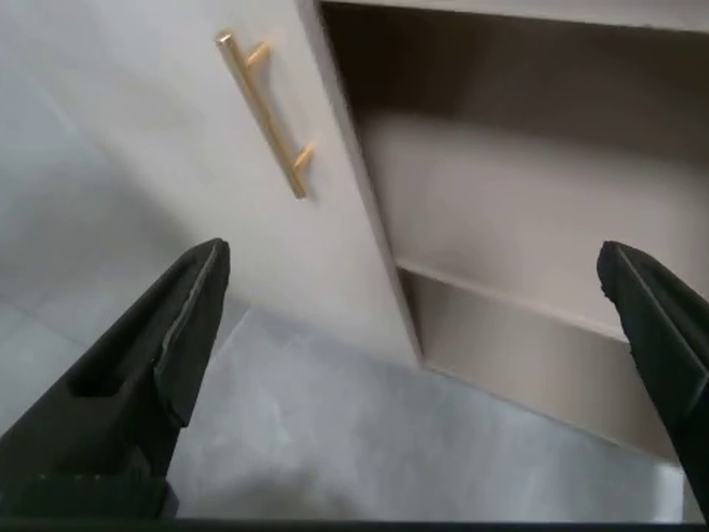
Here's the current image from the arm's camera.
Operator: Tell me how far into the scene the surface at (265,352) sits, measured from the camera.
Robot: 975 millimetres
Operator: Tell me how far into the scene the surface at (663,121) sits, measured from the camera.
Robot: 566 millimetres
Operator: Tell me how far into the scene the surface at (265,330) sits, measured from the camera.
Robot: 999 millimetres
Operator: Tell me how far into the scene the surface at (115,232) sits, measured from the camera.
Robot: 702 millimetres
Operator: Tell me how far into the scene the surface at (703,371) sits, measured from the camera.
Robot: 78 millimetres
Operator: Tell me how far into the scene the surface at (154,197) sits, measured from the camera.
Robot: 663 millimetres
